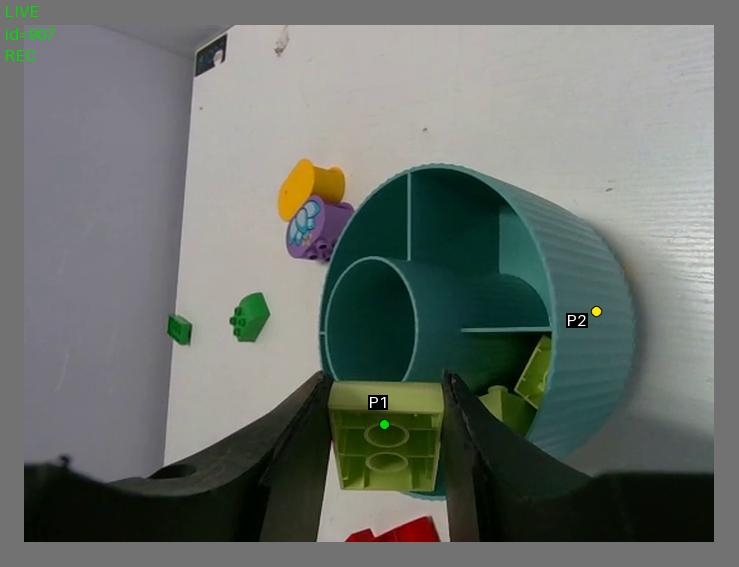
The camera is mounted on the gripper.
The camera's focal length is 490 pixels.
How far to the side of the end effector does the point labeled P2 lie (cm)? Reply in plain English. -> That's 7.9 cm right.
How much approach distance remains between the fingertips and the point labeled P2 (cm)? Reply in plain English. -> Around 4.4 cm forward.
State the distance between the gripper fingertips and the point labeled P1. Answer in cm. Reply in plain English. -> About 1.3 cm straight-line.
